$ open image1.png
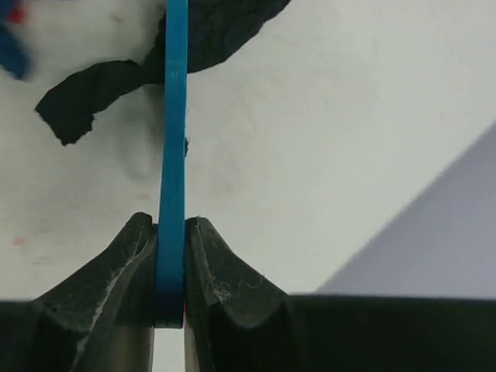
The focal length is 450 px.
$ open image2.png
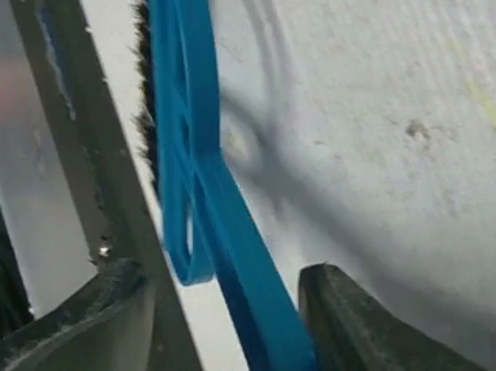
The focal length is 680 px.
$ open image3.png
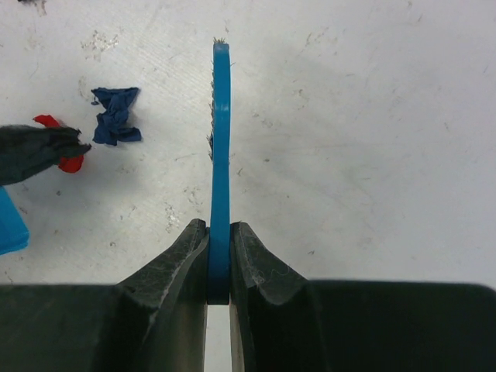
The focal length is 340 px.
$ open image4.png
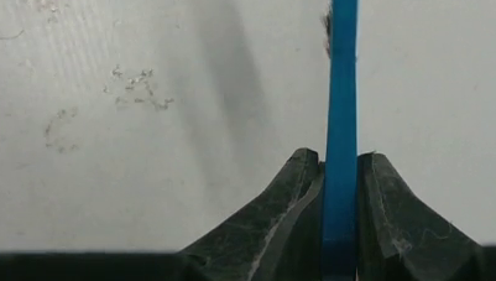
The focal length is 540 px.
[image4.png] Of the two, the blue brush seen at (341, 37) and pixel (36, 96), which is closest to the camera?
The blue brush seen at (341, 37)
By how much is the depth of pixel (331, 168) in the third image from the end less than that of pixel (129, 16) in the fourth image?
16.8 centimetres
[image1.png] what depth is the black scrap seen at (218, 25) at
21.2 centimetres
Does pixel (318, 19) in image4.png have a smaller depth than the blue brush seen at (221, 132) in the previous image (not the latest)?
No
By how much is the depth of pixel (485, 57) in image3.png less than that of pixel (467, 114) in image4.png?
9.0 centimetres
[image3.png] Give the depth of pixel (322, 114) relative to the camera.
33.7 centimetres
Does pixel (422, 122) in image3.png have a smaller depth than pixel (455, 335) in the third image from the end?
No
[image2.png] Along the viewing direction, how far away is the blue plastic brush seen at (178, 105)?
18.5 centimetres
